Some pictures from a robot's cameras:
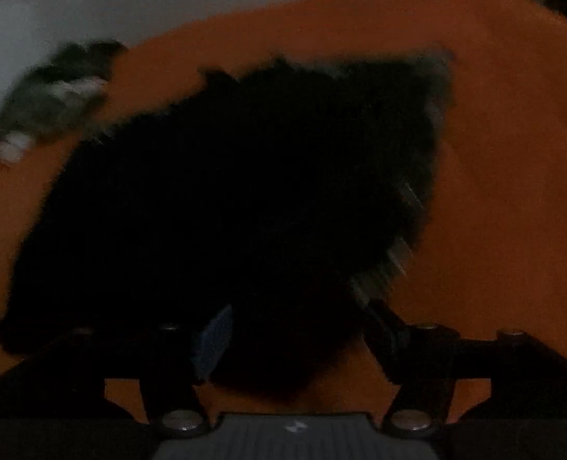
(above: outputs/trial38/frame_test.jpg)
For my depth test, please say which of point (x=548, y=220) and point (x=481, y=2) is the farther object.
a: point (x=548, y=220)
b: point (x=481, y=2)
b
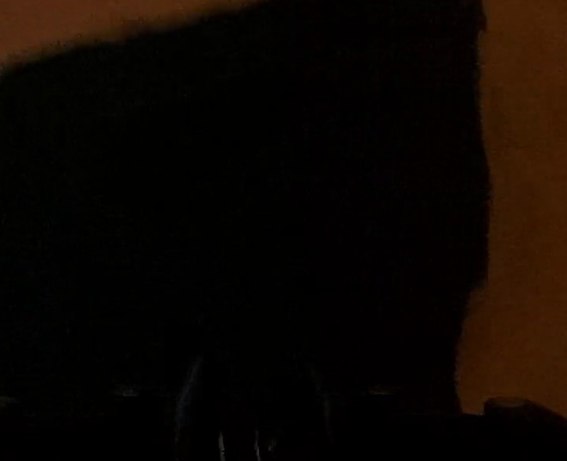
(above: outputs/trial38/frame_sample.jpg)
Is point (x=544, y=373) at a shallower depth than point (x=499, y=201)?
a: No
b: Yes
b
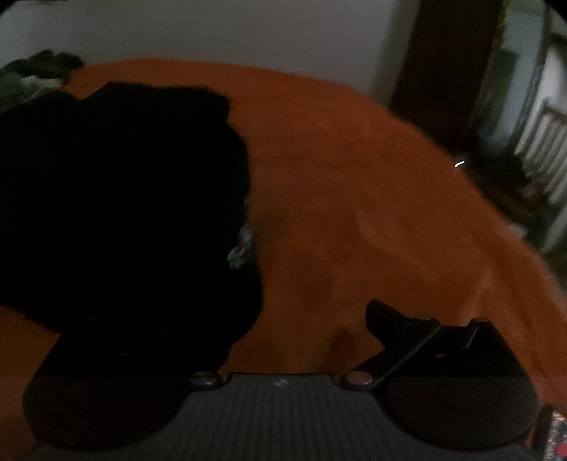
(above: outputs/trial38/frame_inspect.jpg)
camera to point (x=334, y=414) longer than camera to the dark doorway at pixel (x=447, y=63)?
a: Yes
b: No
b
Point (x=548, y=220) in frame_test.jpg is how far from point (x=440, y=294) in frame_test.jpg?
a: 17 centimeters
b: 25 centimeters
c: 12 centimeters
c
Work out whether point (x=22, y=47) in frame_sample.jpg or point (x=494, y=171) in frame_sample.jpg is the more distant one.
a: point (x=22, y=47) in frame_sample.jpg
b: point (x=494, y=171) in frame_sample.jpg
a
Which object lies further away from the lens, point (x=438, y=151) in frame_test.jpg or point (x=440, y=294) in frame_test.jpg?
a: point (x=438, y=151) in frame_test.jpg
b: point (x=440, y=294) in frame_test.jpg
a
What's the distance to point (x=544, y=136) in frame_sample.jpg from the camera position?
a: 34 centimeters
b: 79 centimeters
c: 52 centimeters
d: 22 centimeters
d
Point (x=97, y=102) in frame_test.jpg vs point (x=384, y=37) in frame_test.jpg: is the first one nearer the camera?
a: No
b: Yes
a
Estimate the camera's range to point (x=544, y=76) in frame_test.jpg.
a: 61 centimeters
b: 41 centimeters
b
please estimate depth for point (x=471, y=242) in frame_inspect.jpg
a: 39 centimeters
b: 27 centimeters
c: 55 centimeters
b
